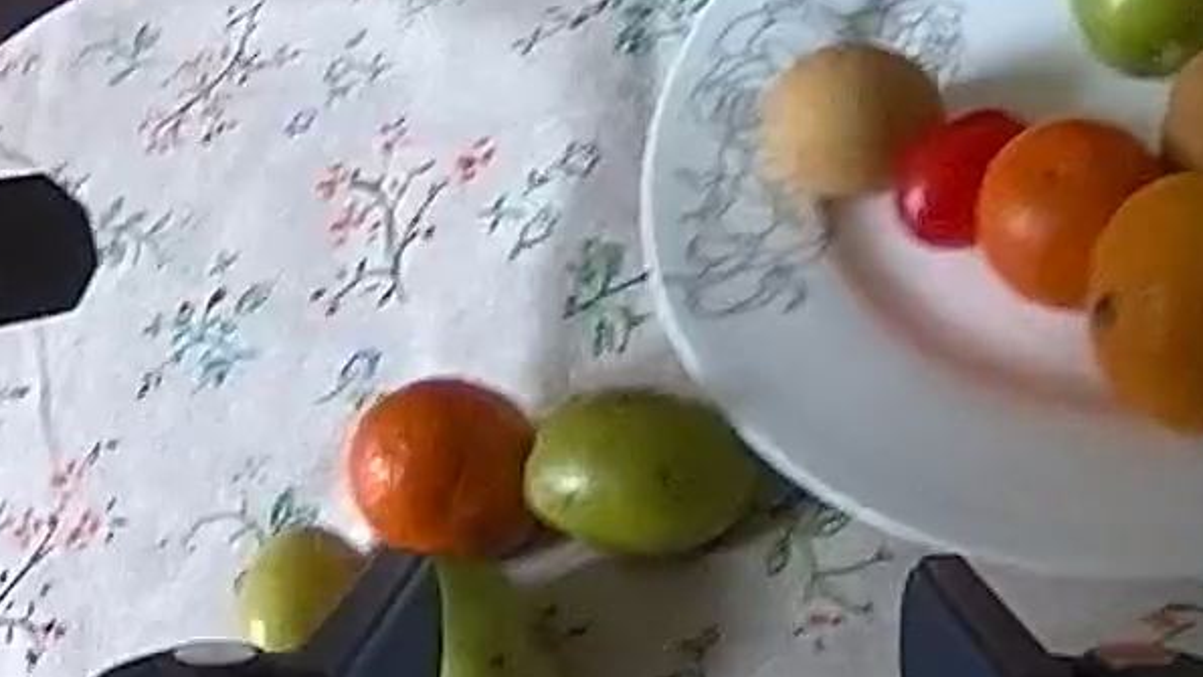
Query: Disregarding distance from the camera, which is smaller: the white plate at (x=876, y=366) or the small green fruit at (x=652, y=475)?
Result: The small green fruit
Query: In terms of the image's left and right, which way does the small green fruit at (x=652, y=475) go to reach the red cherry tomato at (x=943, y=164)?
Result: Right
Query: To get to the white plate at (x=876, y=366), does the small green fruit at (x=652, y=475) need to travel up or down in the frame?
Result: Up
